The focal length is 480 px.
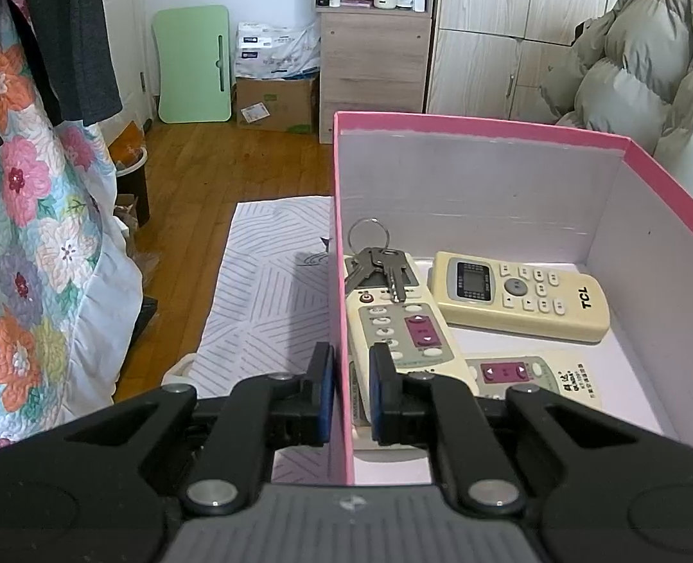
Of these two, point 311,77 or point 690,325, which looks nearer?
point 690,325

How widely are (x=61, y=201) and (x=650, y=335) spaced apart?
1.002 metres

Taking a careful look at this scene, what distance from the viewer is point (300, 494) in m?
0.063

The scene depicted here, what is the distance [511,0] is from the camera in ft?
5.330

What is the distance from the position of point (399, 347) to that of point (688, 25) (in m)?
0.991

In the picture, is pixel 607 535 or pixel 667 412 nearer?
pixel 607 535

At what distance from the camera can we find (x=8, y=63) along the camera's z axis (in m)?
0.665

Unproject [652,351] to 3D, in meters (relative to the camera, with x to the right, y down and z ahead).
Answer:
(0.195, 0.049, 0.260)

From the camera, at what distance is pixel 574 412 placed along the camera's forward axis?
0.079m

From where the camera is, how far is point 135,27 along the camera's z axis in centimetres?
185.4

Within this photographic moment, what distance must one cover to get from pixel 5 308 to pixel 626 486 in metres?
0.857

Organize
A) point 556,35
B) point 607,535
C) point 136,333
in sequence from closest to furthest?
point 607,535
point 136,333
point 556,35

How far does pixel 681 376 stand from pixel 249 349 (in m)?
0.257

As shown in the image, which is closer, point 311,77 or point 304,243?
point 304,243

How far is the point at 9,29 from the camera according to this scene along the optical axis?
63.8 cm

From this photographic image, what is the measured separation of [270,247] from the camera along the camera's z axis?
34.3cm

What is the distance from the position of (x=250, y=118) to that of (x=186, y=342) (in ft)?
4.334

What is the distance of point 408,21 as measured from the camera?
5.652 ft

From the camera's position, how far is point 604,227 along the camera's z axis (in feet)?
1.038

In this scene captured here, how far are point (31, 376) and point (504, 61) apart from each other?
1.985 metres

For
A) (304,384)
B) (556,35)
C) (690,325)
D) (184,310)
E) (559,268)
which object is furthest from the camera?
(556,35)

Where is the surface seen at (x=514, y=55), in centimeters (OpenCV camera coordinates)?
(72.0, -94.7, 178.9)

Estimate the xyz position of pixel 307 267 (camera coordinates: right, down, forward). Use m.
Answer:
(-0.026, -0.009, 0.328)
